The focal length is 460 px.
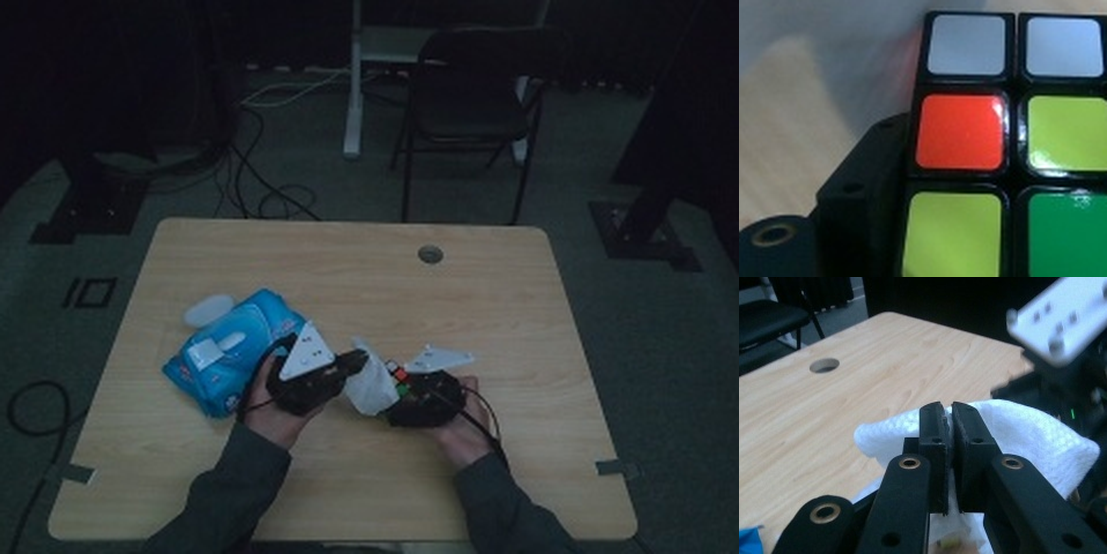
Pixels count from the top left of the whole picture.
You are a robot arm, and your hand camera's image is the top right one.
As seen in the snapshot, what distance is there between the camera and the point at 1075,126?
0.082m

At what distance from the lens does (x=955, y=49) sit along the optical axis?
0.309 ft

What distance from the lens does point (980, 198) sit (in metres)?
0.079

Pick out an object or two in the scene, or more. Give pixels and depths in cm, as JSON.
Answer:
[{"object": "puzzle cube", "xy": [1070, 162], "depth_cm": 7.8}]

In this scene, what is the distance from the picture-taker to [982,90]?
8.8 centimetres

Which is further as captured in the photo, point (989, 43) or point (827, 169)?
point (827, 169)

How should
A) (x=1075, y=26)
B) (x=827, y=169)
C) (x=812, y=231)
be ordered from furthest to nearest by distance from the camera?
(x=827, y=169)
(x=1075, y=26)
(x=812, y=231)

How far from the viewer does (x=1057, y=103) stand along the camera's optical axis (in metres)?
0.085

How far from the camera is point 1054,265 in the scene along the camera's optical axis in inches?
2.77

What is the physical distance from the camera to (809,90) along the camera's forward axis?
0.203 m

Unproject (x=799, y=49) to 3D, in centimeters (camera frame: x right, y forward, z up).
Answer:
(-5.3, 21.8, 3.9)

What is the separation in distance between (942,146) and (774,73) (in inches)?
5.88

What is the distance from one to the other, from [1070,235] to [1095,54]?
3.8 centimetres

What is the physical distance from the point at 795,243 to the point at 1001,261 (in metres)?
0.030

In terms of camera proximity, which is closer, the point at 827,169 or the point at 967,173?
the point at 967,173

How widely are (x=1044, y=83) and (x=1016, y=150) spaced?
15mm

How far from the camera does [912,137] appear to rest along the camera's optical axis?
0.282ft

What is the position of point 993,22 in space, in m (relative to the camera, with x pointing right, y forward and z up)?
(0.015, 0.097, 0.025)
